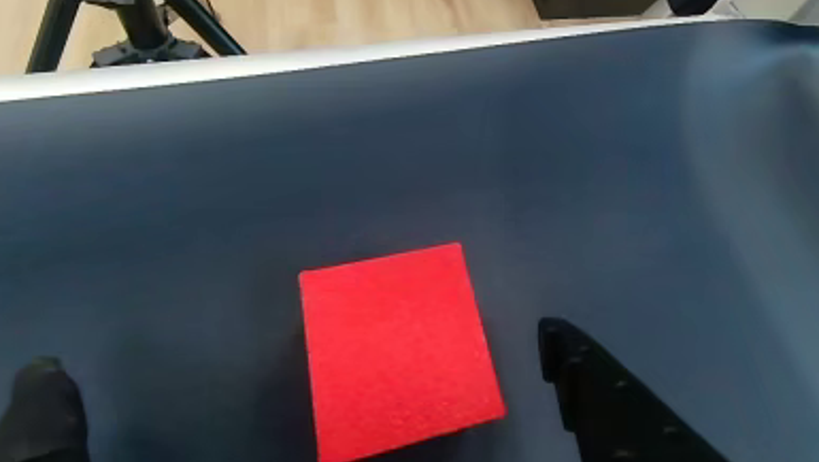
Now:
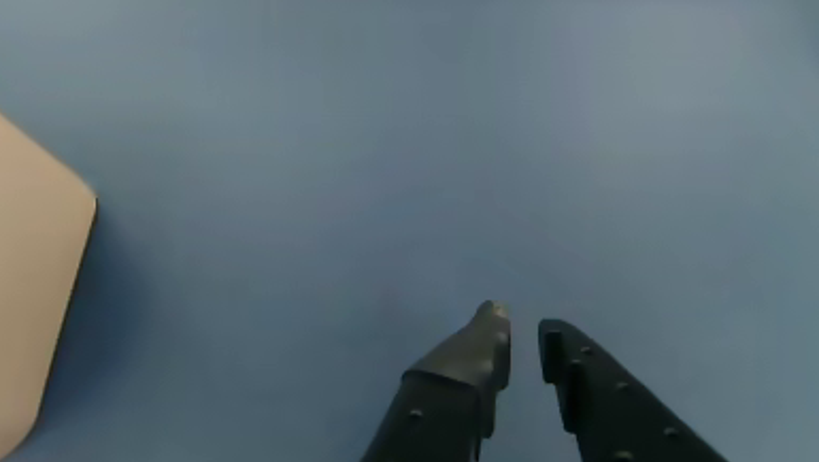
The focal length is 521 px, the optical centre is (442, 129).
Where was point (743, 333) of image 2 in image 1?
out of view
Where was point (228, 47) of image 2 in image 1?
out of view
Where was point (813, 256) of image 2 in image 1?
out of view
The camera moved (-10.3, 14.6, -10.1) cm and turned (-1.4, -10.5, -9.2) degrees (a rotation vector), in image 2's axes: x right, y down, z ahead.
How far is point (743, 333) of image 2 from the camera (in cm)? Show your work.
Same point in image 1: out of view, so can't triangulate
Depth ≈ 16.8 cm
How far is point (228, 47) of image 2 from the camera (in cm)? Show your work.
Same point in image 1: out of view, so can't triangulate
Depth ≈ 20.3 cm
